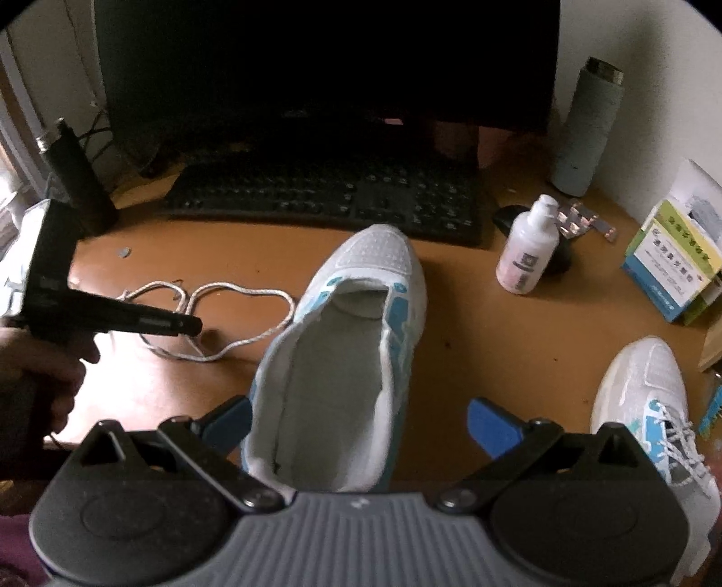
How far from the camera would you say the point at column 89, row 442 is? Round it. The point at column 89, row 442 sits about 6 cm away.
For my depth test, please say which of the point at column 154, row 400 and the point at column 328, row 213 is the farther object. The point at column 328, row 213 is further.
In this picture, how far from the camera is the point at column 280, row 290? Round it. Approximately 34 cm.
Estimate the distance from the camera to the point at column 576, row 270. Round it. Maybe 33 cm.
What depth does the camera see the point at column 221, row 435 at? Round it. The depth is 10 cm.
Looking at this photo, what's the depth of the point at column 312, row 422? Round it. That's 22 cm.
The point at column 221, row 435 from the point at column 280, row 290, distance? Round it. About 25 cm.
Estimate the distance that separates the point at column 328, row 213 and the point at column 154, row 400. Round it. 27 cm
